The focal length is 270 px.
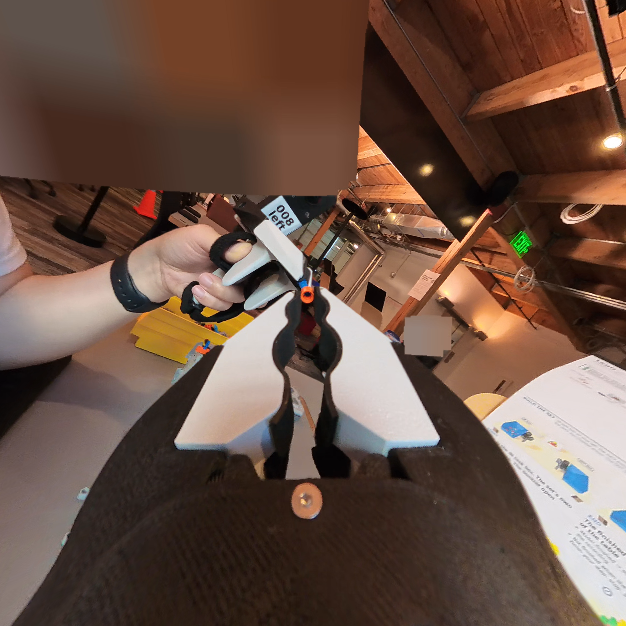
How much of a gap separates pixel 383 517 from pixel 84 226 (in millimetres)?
3154

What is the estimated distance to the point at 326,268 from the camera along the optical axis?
12.822ft

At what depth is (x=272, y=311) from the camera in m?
0.114

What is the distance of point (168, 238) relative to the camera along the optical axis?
0.250m

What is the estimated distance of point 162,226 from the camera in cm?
186.5

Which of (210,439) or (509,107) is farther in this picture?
(509,107)

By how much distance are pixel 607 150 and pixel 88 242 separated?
4767mm

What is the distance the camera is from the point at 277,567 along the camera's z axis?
42 mm

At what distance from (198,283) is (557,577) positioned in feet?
0.880

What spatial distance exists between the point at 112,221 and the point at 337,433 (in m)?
4.160

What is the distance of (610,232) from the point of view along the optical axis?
10.809 feet

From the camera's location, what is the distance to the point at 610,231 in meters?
3.253

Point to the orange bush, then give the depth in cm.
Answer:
[306,294], 13.9 cm

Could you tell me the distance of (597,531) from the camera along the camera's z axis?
30.9 centimetres

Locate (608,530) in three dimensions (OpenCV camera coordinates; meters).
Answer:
(0.336, 0.248, 0.305)

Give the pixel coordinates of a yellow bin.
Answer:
(171, 333)

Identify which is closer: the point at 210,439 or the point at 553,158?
the point at 210,439

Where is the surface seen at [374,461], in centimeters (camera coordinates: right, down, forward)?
(1.4, 3.3, 5.9)

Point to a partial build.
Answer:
[196,354]

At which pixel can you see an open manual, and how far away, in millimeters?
[561, 461], 361 millimeters
